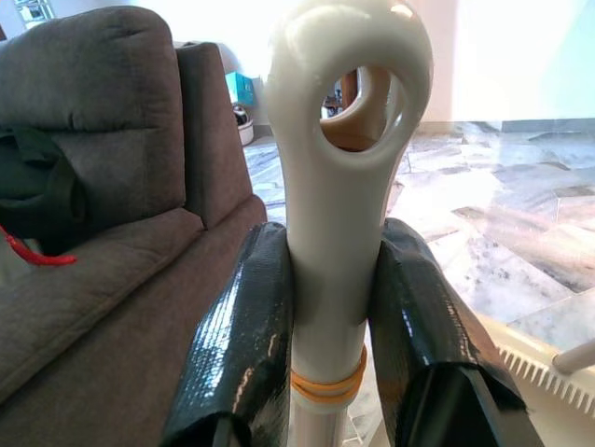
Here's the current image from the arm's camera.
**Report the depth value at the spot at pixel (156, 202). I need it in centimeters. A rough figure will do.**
Maybe 82 centimeters.

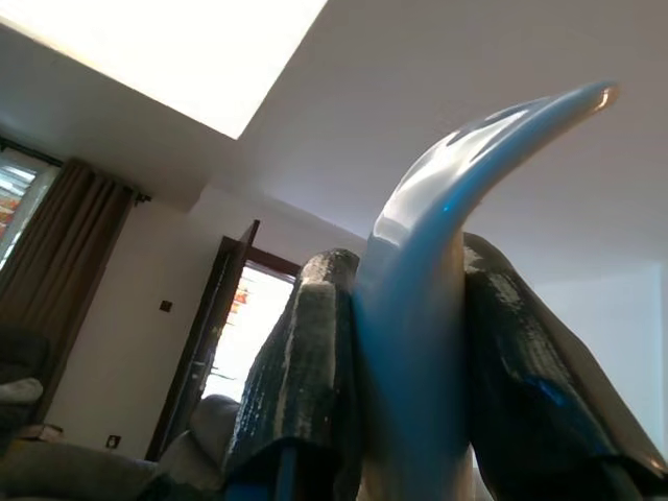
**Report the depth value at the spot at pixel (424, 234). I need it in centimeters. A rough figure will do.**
Maybe 6 centimeters.

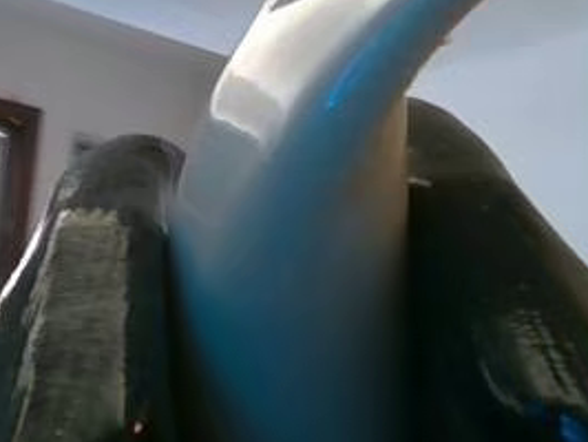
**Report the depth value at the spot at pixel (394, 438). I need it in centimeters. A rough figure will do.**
Maybe 7 centimeters.

